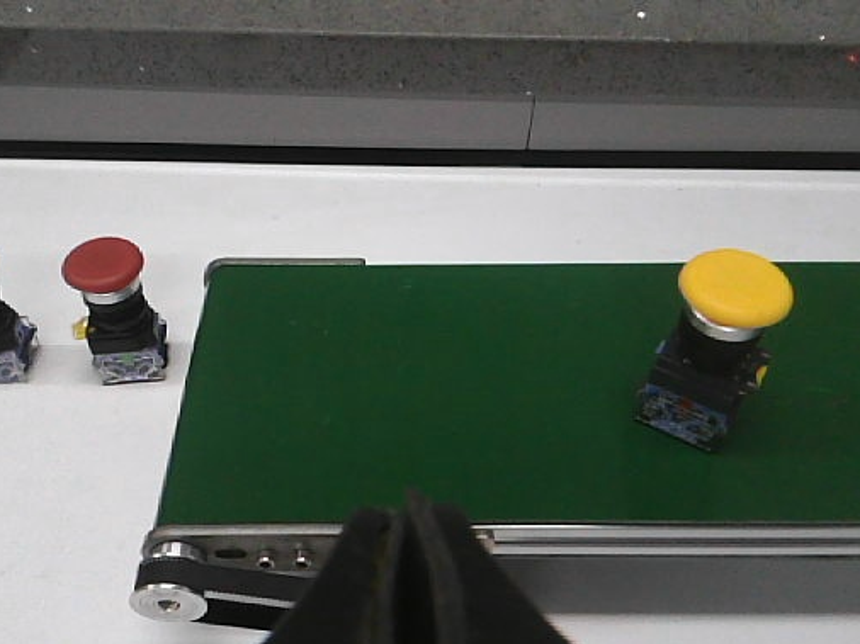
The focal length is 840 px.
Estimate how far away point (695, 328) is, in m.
0.316
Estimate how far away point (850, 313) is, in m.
0.393
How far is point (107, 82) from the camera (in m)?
0.553
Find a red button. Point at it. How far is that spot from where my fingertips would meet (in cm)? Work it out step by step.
Where the fingertips would meet: at (396, 611), depth: about 11.6 cm
Red button: at (104, 264), depth: about 40.7 cm
Forward = object depth - fingertip depth = 40.7 - 11.6 = 29.1 cm
Right of the fingertips: about -14.2 cm
Down from the fingertips: about -8.6 cm
Total distance = sqrt(forward^2 + right^2 + down^2) = sqrt(29.1^2 + (-14.2)^2 + (-8.6)^2) = 33.5 cm
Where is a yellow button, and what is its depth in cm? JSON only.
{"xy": [735, 288], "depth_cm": 30.8}
